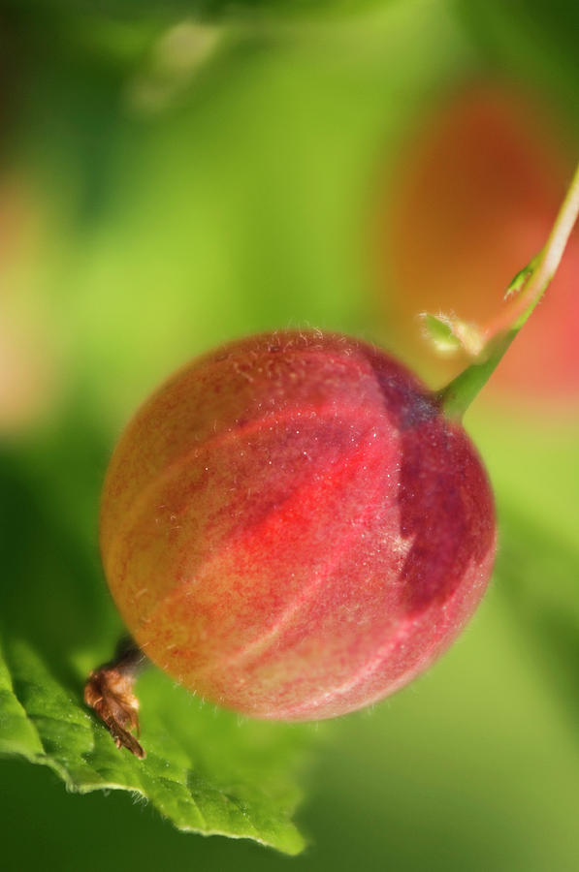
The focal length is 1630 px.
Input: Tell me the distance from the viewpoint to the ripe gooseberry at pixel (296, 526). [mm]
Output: Approximately 69 mm.
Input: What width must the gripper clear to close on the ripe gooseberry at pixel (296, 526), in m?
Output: About 0.017 m across.
